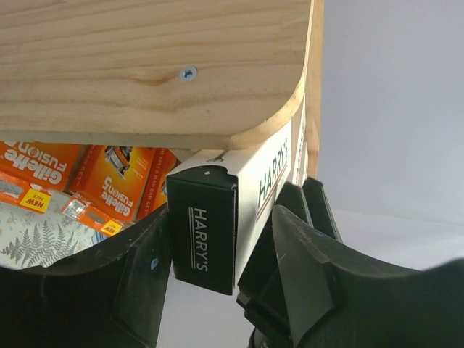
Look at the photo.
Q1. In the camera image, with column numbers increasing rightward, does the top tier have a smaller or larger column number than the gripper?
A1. Smaller.

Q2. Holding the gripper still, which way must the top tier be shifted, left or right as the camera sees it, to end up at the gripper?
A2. Right.

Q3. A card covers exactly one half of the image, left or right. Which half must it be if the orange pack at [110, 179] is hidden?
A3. Left.

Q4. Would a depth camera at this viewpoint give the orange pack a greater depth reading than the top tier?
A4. Yes.

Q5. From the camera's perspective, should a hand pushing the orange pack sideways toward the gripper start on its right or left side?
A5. Left.

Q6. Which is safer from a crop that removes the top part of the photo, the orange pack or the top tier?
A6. The orange pack.

